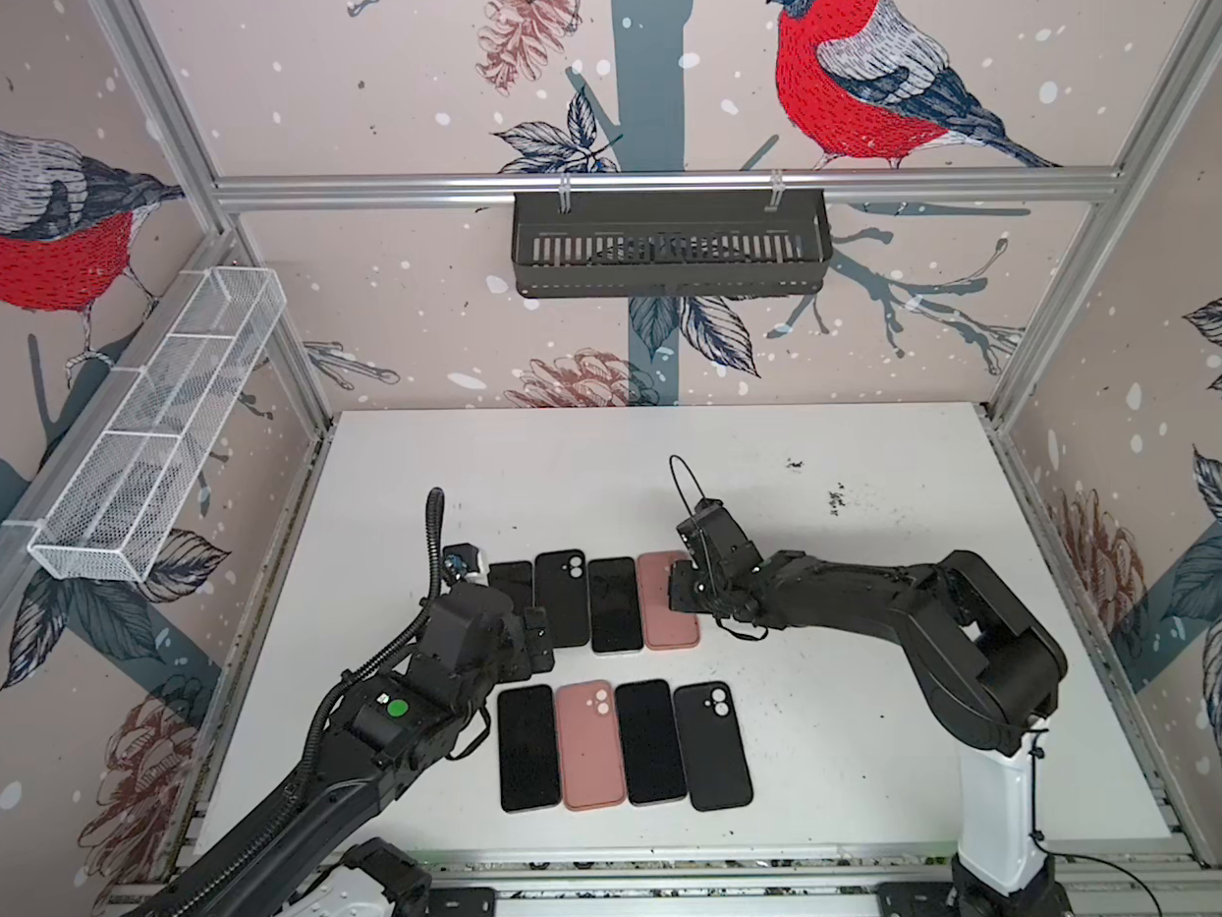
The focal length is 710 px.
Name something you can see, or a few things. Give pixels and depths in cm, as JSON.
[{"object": "black phone case", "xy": [713, 753], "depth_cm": 86.3}, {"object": "aluminium base rail", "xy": [1152, 905], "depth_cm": 67.2}]
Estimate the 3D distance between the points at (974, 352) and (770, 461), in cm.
40.1
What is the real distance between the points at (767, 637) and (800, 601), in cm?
16.3
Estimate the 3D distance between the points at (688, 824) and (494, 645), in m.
0.377
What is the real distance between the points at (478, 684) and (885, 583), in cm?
36.6
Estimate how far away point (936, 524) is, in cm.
109.5
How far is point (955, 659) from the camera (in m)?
0.526
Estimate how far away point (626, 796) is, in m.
0.830
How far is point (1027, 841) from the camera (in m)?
0.612
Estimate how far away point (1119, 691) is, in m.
0.974
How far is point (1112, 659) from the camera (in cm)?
99.7
